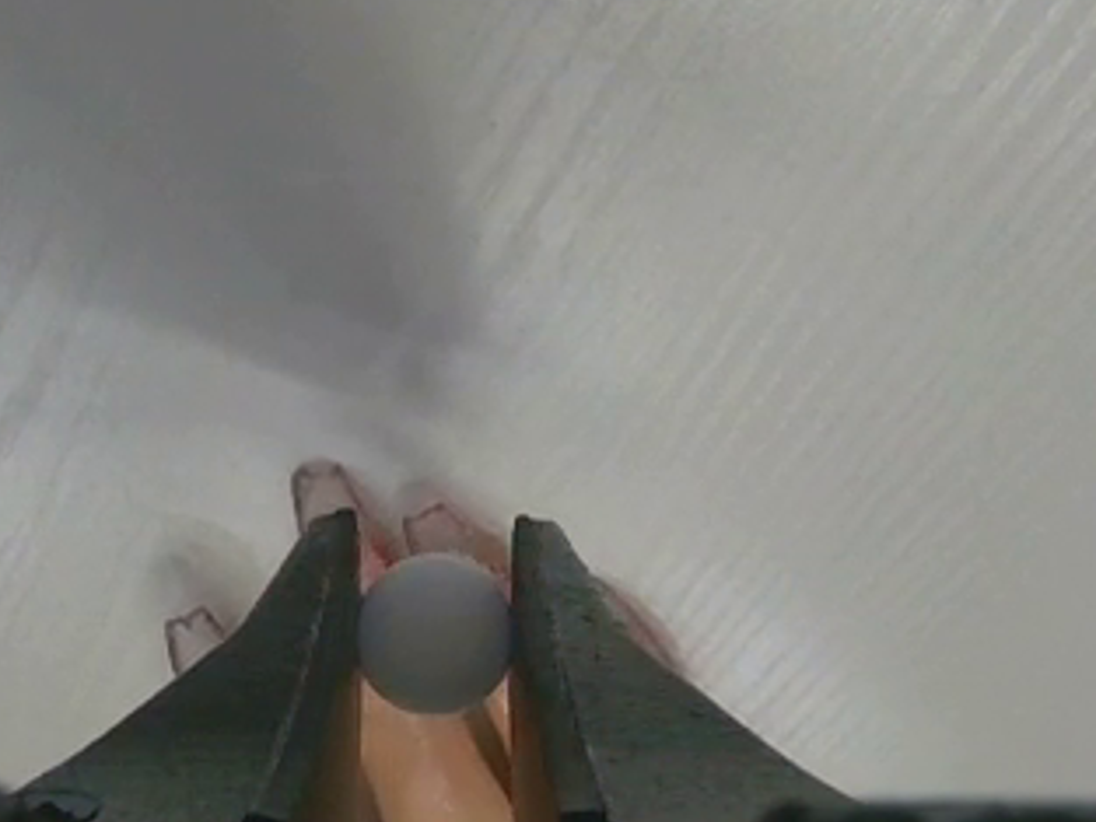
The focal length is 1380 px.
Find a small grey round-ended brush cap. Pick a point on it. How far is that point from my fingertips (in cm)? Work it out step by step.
Where the fingertips would meet: at (440, 544), depth ~ 14.9 cm
Small grey round-ended brush cap: at (435, 617), depth ~ 12.4 cm
Forward = object depth - fingertip depth = 12.4 - 14.9 = -2.5 cm
Right of the fingertips ~ 0.0 cm
Down from the fingertips ~ 0.4 cm
Straight-line distance = sqrt(forward**2 + right**2 + down**2) = sqrt((-2.5)**2 + 0.0**2 + 0.4**2) = 2.5 cm
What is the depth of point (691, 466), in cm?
17.6
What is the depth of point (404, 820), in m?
0.182
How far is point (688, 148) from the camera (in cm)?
14.6
